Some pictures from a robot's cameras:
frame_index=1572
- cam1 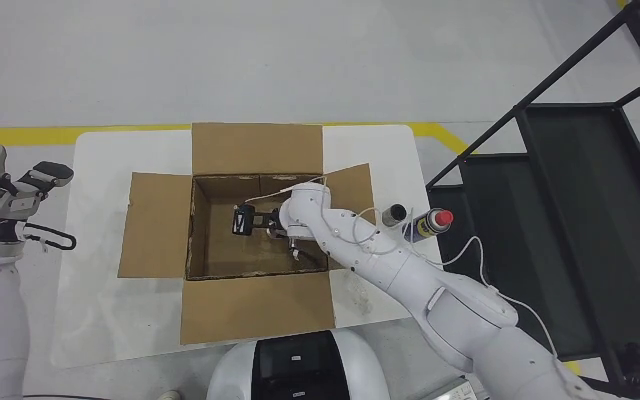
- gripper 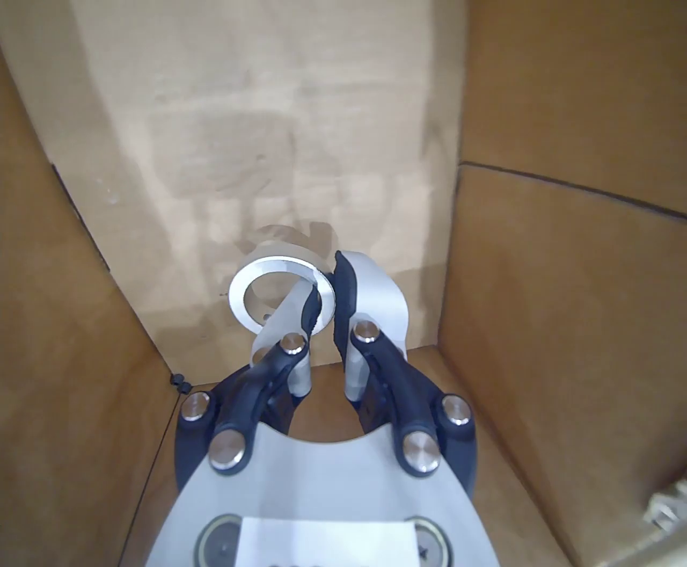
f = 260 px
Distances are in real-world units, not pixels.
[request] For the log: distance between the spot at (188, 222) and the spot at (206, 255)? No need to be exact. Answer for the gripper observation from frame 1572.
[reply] 22 mm
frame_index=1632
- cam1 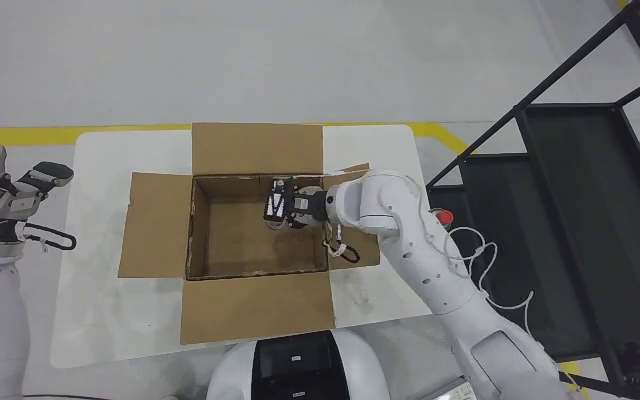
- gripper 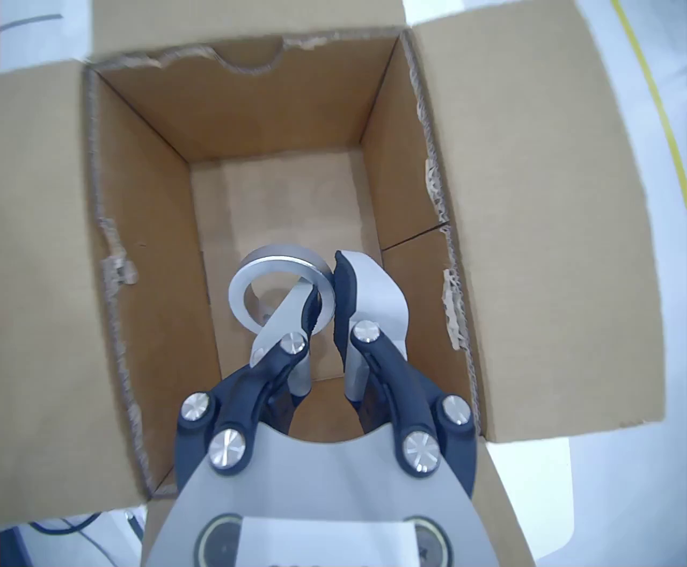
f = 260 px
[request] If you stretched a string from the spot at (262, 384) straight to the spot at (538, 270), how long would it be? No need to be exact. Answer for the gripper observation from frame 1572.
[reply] ~125 mm
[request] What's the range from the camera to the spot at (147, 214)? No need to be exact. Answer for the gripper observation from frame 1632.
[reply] Maybe 207 mm.
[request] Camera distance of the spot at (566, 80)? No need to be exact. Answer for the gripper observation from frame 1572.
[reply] The depth is 79 mm.
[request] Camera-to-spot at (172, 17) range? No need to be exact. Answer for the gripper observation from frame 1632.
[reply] It's roughly 166 mm from the lens.
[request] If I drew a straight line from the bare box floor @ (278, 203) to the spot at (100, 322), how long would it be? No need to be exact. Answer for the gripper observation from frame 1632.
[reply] It's about 222 mm.
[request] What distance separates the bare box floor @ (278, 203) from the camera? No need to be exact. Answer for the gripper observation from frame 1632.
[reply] I'd estimate 325 mm.
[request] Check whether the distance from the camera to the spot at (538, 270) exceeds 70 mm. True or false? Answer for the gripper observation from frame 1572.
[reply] true
